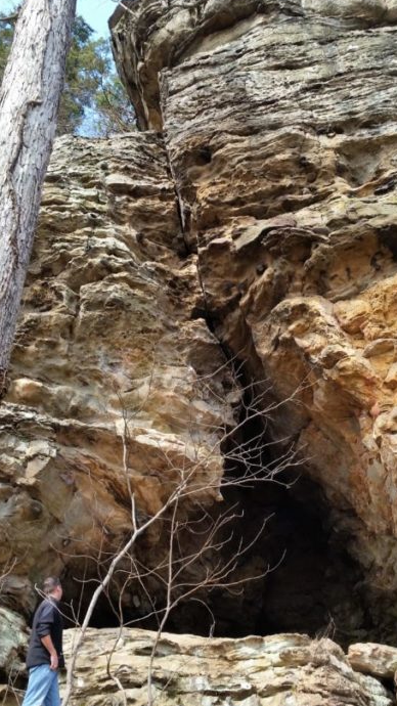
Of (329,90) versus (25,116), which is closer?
(25,116)

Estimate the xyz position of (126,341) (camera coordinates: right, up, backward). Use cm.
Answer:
(-86, 14, -967)

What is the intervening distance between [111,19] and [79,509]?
9.73 meters

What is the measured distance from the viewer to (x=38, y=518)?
8.77m

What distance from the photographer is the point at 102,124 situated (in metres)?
18.3

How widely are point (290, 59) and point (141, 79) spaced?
3.37 m

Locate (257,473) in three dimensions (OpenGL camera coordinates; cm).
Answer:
(73, -150, -1002)

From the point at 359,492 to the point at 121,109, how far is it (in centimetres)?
1167

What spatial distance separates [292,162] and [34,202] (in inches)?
203

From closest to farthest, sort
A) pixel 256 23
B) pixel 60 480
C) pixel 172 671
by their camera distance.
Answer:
1. pixel 172 671
2. pixel 60 480
3. pixel 256 23

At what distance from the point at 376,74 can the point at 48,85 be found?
20.2ft

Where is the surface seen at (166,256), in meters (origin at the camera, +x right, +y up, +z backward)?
(-0.43, 1.30, -10.80)

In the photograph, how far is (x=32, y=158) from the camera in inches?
238

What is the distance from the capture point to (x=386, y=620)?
9.82m

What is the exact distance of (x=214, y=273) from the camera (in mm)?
10443

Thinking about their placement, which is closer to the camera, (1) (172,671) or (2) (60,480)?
(1) (172,671)

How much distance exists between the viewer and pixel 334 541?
35.1 ft

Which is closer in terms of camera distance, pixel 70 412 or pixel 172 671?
pixel 172 671

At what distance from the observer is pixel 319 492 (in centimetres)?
1054

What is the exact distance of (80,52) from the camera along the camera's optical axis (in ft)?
62.8

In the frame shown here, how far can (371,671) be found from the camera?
8027 millimetres

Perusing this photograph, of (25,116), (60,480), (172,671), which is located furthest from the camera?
(60,480)

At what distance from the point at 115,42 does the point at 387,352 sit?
897 cm
